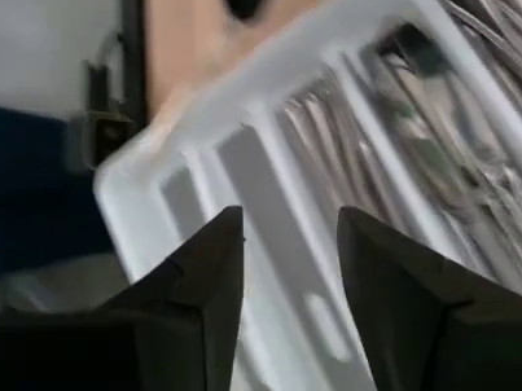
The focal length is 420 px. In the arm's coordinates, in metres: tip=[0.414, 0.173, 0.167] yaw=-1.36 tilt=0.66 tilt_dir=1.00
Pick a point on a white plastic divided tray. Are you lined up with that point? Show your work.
White plastic divided tray: at (223, 163)
Where the gripper would land, going straight down: (396, 211)
Error right in the picture: about -0.122 m
Error up in the picture: about 0.031 m
Picture right, in the arm's axes = (cos(yaw), sin(yaw)) = (cos(-1.36), sin(-1.36)) = (0.209, -0.978)
Picture up, in the arm's axes = (-sin(yaw), cos(yaw)) = (0.978, 0.209)
Move = error right * picture right + error up * picture up = -0.122 * (0.209, -0.978) + 0.031 * (0.978, 0.209) = (0.005, 0.126) m
Target = tip + move = (0.414, 0.173) + (0.005, 0.126) = (0.419, 0.299) m
Length of the move = sqrt(0.005^2 + 0.126^2) = 0.126 m
Lined up (within 0.02 m)? 0.126 >= 0.02, so no
